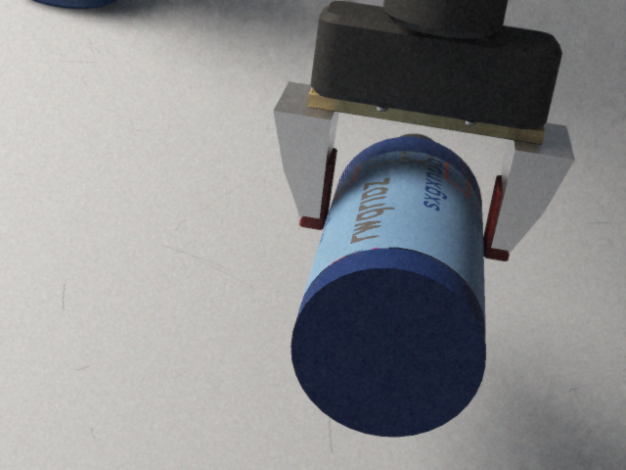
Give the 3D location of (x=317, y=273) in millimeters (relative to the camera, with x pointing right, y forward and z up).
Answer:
(2, 369, -13)

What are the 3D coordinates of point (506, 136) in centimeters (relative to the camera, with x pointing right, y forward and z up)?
(7.4, 40.7, 3.8)

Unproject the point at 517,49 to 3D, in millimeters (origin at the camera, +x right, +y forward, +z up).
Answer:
(75, 388, 68)

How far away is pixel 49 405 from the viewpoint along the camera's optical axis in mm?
471

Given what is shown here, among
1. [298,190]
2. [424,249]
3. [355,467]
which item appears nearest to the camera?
[424,249]

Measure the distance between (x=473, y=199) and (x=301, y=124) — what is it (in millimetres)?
82

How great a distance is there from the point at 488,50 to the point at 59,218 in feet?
0.873

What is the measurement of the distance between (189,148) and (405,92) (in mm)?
259

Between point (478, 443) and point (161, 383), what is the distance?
16.4 cm

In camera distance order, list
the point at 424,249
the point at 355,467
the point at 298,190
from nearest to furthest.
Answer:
the point at 424,249 → the point at 298,190 → the point at 355,467

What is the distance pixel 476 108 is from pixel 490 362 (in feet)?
0.730

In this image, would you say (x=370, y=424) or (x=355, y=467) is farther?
(x=355, y=467)

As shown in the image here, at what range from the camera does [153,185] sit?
60.0 cm

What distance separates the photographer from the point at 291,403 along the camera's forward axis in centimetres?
51.7

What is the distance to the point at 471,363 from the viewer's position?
355mm

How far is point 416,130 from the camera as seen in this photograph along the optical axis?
729 mm

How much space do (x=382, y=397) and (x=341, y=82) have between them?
12.0 centimetres

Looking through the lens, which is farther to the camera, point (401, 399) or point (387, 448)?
point (387, 448)

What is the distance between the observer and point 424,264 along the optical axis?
35.0cm

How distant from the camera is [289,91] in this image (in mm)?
428

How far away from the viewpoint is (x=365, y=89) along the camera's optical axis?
40.1 cm

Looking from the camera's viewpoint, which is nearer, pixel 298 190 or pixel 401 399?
pixel 401 399

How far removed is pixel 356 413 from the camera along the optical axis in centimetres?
36.9
